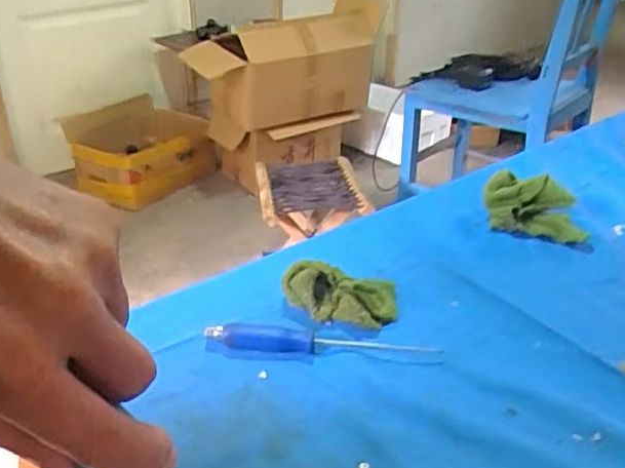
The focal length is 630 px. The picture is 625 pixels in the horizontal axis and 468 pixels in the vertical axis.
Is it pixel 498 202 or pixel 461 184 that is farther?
pixel 461 184

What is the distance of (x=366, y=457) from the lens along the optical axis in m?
0.432

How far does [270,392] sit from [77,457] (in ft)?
0.956

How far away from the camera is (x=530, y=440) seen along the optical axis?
17.73 inches

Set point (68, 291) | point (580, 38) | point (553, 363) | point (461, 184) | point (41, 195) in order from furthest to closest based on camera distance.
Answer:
point (580, 38)
point (461, 184)
point (553, 363)
point (41, 195)
point (68, 291)

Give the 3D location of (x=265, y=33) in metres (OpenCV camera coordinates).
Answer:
(-0.169, -0.709, 2.252)

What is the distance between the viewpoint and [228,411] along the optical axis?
465 mm

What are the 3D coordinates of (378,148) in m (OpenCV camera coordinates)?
(0.240, -0.316, 2.381)

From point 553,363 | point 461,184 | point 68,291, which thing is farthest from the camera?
point 461,184

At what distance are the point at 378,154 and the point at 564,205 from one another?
5.594 feet

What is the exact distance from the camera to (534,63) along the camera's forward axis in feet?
6.765

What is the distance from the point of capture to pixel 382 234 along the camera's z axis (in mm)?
705

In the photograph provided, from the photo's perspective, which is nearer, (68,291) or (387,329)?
(68,291)

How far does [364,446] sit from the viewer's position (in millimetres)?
439

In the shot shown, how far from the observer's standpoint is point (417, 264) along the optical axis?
65.8 centimetres

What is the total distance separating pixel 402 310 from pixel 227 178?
5.802 feet

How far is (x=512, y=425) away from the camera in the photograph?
462 mm

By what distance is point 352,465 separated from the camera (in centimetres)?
42.5

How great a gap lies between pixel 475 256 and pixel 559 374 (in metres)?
0.190

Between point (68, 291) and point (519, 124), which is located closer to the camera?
point (68, 291)

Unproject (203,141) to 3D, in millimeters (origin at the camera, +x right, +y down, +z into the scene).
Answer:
(-399, -340, 2301)

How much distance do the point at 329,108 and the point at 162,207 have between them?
2.329 feet
